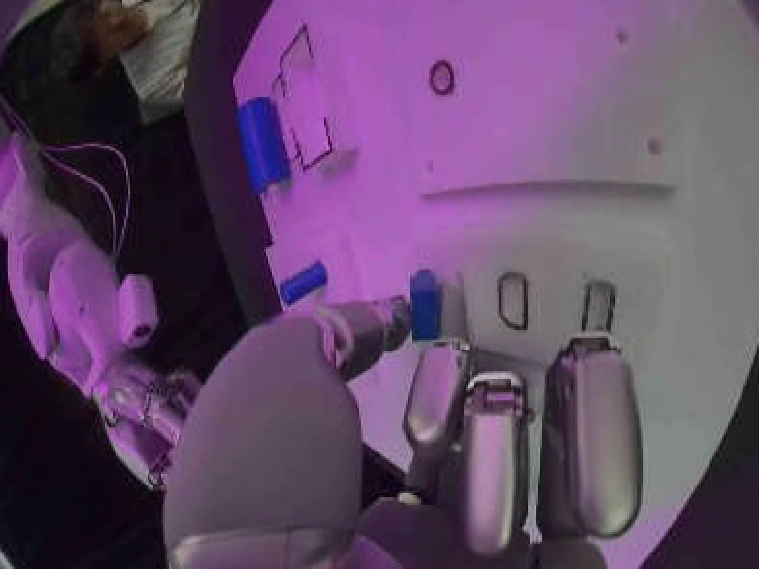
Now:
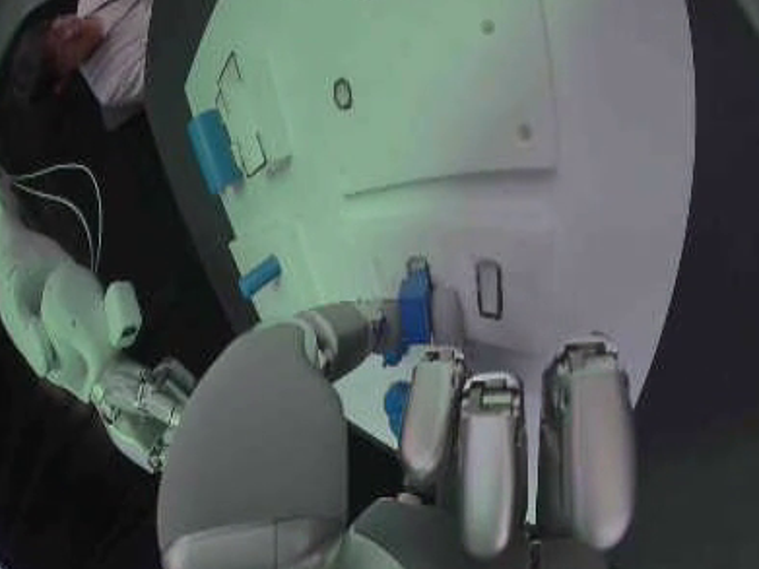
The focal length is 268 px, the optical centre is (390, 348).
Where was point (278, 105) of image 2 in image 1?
[349, 92]
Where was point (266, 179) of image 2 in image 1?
[322, 176]
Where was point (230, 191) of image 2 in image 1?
[273, 189]
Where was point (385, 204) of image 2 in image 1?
[476, 210]
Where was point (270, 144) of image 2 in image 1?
[339, 132]
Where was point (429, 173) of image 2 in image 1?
[542, 177]
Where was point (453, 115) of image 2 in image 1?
[575, 117]
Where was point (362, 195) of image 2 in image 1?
[446, 197]
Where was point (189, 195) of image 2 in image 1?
[224, 196]
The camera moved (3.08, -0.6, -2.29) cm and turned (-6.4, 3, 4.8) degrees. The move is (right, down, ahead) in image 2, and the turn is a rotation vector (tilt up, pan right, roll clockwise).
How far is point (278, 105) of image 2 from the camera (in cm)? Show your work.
Same point in image 1: (349, 92)
Lens distortion: too large to triangulate
Depth by eye ~ 13.4 cm
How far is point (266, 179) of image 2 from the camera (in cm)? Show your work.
Same point in image 1: (322, 176)
Lens distortion: too large to triangulate
Depth by eye ~ 18.2 cm
